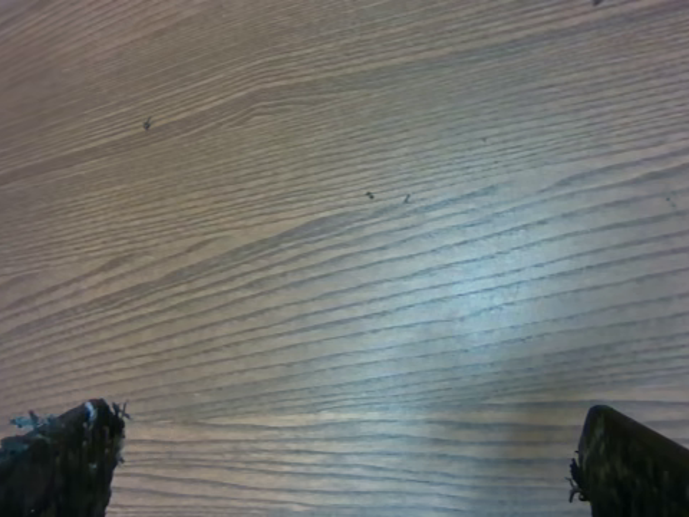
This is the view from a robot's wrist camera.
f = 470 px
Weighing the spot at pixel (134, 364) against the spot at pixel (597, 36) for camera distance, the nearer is the spot at pixel (597, 36).
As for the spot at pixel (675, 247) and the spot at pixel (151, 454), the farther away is the spot at pixel (151, 454).
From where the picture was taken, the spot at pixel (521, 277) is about 25 cm away.
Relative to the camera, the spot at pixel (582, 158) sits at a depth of 25 cm.
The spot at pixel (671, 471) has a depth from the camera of 7 cm.
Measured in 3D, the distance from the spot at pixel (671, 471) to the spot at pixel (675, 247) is 21 cm.
